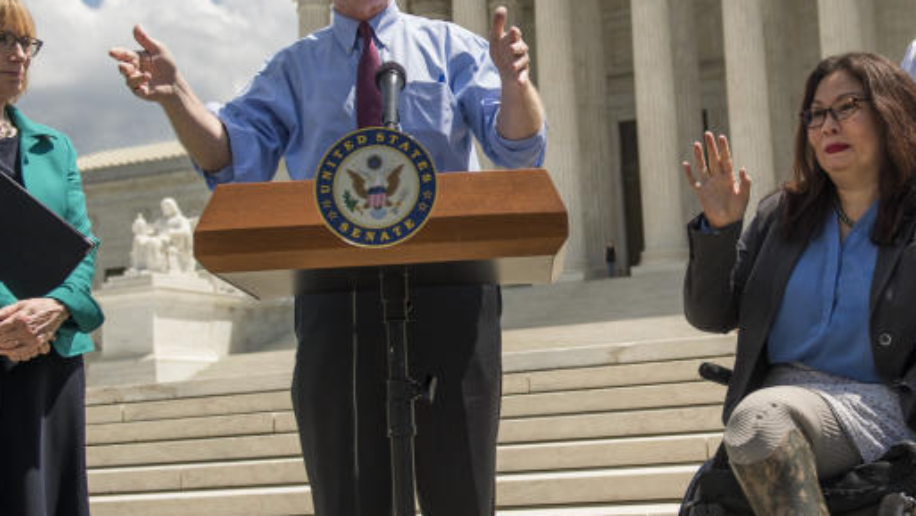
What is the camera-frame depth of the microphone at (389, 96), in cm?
302.5
